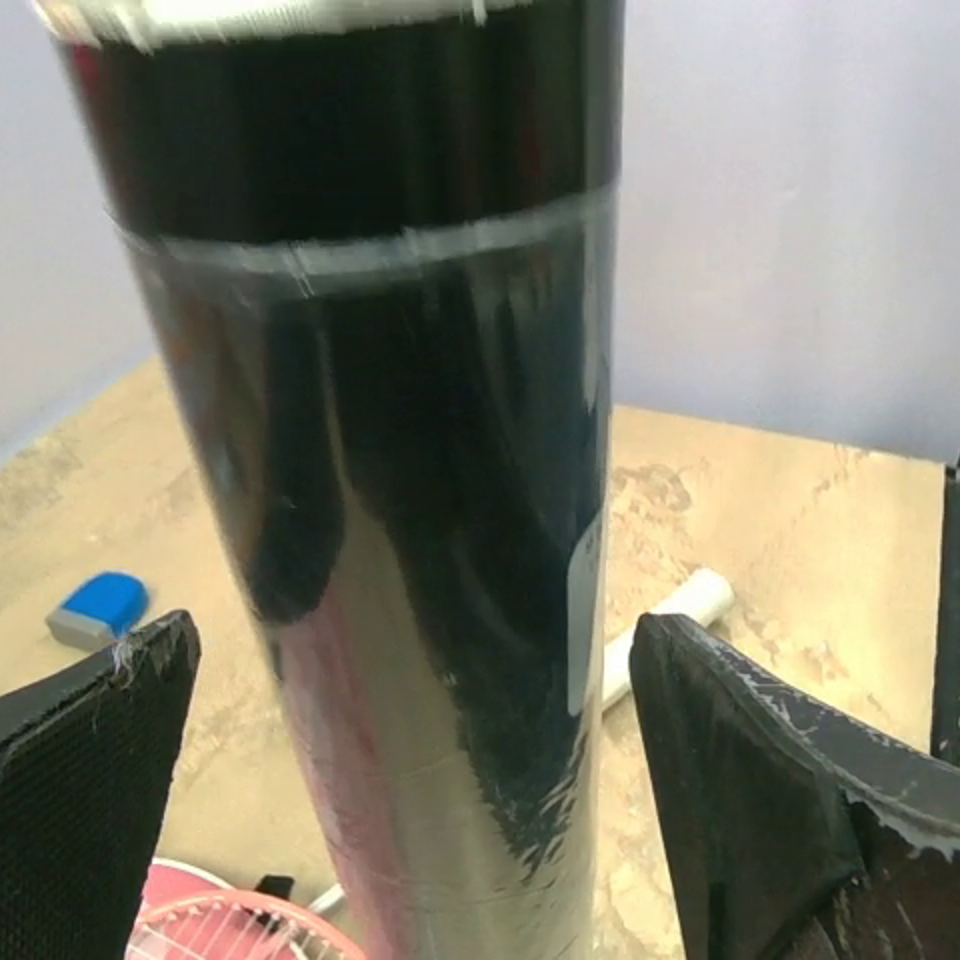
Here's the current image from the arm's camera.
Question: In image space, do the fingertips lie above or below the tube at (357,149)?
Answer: below

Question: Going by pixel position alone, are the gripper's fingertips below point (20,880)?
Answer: no

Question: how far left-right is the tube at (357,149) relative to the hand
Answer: 0.4 centimetres left

